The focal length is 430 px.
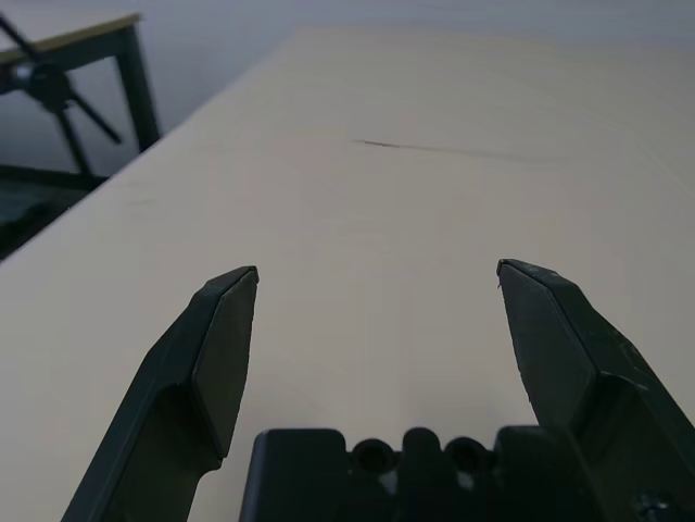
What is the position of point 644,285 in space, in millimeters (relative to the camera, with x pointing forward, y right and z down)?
(262, 183, 13)

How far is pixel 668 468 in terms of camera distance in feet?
0.210

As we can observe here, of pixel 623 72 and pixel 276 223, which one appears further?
pixel 623 72

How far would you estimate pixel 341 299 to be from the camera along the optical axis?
24.7 cm

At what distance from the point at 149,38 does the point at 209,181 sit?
134.6 cm

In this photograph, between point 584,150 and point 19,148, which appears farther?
point 19,148

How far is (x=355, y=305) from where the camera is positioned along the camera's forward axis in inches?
9.61

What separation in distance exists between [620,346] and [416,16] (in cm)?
114.7

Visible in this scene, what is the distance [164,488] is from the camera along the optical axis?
0.075 metres

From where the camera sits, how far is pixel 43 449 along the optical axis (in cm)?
17.3

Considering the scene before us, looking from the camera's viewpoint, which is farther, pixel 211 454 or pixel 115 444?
pixel 211 454

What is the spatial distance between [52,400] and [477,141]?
400mm

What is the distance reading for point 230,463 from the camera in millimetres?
170

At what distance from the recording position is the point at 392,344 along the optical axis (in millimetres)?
222

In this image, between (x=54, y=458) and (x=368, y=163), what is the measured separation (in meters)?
0.306

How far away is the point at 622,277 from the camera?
0.267 metres

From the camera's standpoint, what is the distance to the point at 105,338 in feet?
0.721

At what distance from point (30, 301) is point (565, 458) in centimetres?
27.5

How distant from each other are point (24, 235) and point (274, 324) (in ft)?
5.948

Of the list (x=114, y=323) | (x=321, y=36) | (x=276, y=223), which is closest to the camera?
(x=114, y=323)

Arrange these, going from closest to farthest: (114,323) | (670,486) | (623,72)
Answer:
(670,486)
(114,323)
(623,72)

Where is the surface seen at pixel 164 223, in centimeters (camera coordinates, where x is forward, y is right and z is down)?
(30.4, -13.0, -2.9)

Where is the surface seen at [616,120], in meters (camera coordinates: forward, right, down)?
(0.485, 0.307, -0.165)
